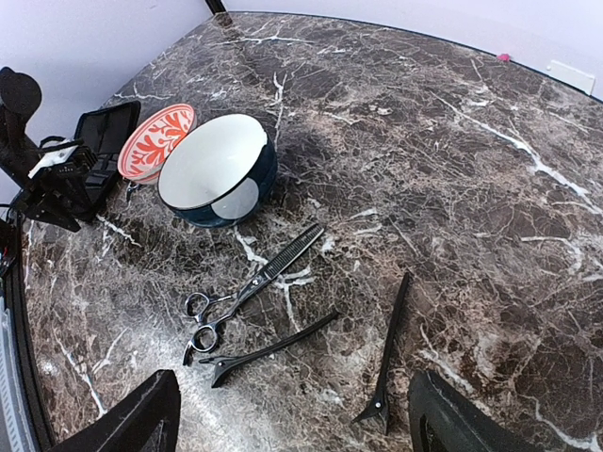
(1) Am I, at my fingertips, closer than 20 centimetres to the slim dark clip near (261, 353)? Return JSON.
Solution: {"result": true}
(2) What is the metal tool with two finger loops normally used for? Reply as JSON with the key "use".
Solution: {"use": "cutting or thinning hair"}
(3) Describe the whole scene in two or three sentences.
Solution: A brown marble-patterned surface with pale veins holds two bowls, a pair of metal scissors and two slim dark items. The bowls sit toward the upper left, beside a black object and part of a dark robotic arm. The dark tips of a gripper show at the bottom edge, and much of the right side of the surface is empty.
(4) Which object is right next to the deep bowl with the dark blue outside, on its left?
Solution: The orange-patterned bowl
(5) does the gripper need to shift left to line up with the white bowl near (215, 168)
Return JSON.
Solution: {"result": true}
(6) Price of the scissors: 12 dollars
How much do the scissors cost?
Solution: The scissors cost 12 dollars.
